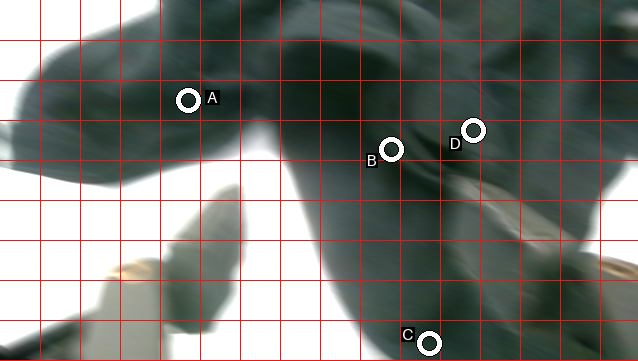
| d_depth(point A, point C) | 35 millimeters |
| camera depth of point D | 143 millimeters |
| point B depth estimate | 133 millimeters |
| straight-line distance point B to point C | 71 millimeters |
